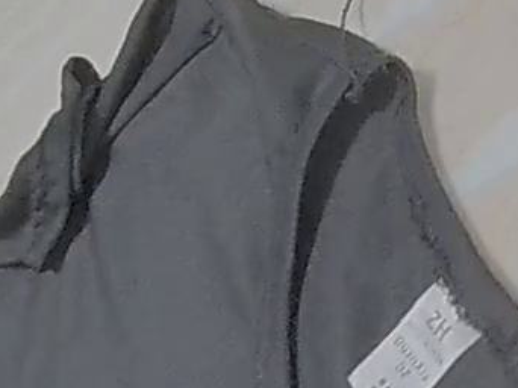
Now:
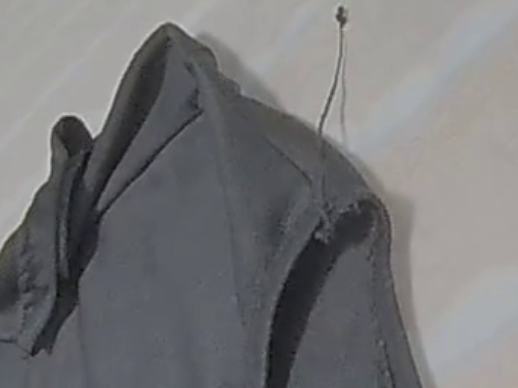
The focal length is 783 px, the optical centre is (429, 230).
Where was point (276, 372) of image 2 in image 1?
[305, 229]
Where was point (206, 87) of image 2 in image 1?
[224, 7]
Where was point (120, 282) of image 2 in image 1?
[135, 191]
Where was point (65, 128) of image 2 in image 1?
[75, 66]
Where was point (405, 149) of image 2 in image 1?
[423, 32]
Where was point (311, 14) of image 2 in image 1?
out of view
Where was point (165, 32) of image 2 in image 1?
out of view
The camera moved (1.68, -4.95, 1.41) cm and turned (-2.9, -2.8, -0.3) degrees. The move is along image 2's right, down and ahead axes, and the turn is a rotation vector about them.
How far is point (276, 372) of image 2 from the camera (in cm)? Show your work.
Same point in image 1: (305, 229)
Lens distortion: small
Corrected for the turn = (305, 229) rotated by (2.9, 2.8, 0.3) degrees = (344, 189)
Disparity in y = 189 - 372 = -183 px
Pixels from centre = 189 - 230 = -41 px
Depth = (focal length * move down - pixels from centre * move ahead) / disparity = (783 * (-4.95) - (-41) * 1.41) / (-183) = (-3875.85 - (-57.81)) / (-183) = -3818.04 / (-183) = 20.9 cm
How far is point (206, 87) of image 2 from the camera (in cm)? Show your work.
Same point in image 1: (224, 7)
Lens distortion: too large to triangulate
Depth: about 27.2 cm
